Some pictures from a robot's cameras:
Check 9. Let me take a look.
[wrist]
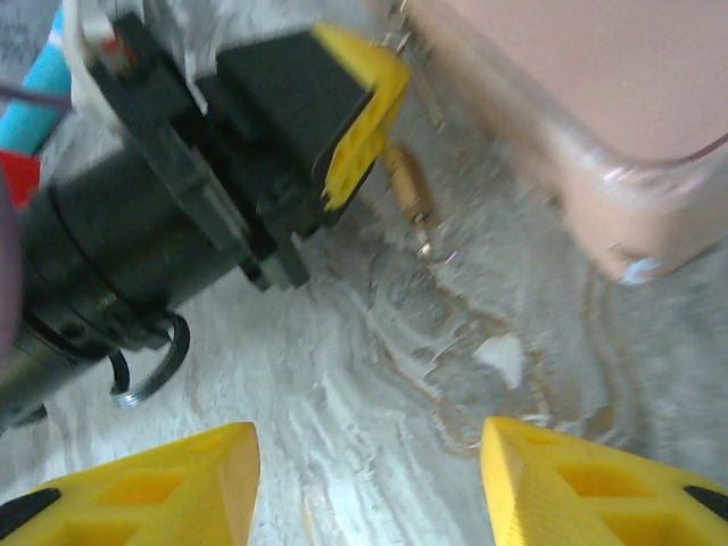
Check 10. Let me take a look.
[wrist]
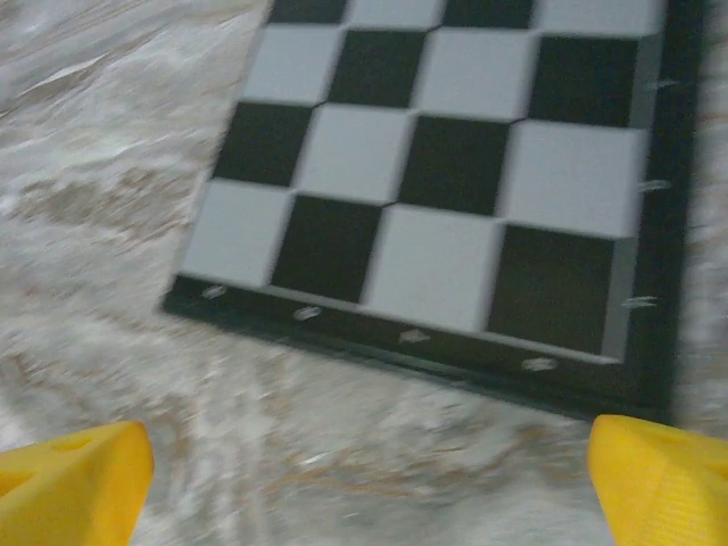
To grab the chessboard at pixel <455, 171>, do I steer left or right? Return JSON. {"result": "right"}
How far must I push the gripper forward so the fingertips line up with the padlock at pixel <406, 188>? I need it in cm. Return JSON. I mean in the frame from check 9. {"result_cm": 9.6}
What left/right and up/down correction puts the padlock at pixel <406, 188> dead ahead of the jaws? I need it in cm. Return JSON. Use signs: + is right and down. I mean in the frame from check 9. {"right_cm": 1.4, "down_cm": -2.8}
